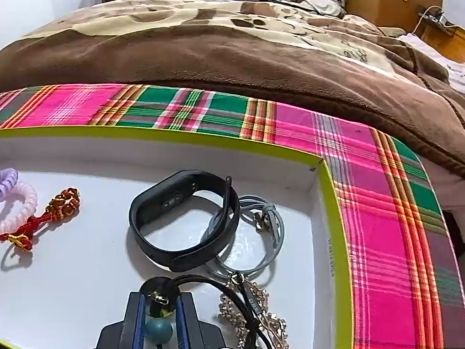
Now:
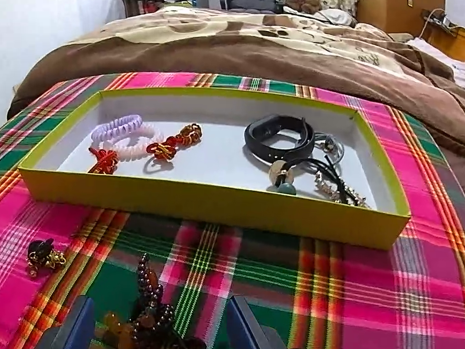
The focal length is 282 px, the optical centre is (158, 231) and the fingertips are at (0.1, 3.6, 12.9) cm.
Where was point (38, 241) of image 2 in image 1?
out of view
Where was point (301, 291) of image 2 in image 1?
out of view
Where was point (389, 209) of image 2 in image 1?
out of view
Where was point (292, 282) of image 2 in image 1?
out of view
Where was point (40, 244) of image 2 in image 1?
out of view
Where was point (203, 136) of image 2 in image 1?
[82, 206]
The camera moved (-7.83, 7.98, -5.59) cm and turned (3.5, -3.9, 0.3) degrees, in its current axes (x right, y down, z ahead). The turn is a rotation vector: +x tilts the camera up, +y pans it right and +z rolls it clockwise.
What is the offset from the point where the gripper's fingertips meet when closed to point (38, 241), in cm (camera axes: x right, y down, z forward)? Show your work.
In image 1: out of view, so can't triangulate
Depth by eye ≈ 17.2 cm
Right of the camera ≈ -7.8 cm
Down from the camera ≈ 0.7 cm
Offset = (right, down, depth) - fingertips = (-7.8, 0.7, 17.2) - (0.1, 3.6, 12.9) = (-7.9, -2.9, 4.3) cm
Between the fingers? no
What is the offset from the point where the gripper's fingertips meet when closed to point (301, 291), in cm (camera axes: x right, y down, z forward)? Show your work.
In image 1: out of view, so can't triangulate
Depth by eye ≈ 13.9 cm
Right of the camera ≈ 7.9 cm
Down from the camera ≈ 3.3 cm
Offset = (right, down, depth) - fingertips = (7.9, 3.3, 13.9) - (0.1, 3.6, 12.9) = (7.8, -0.3, 1.0) cm
Between the fingers? no
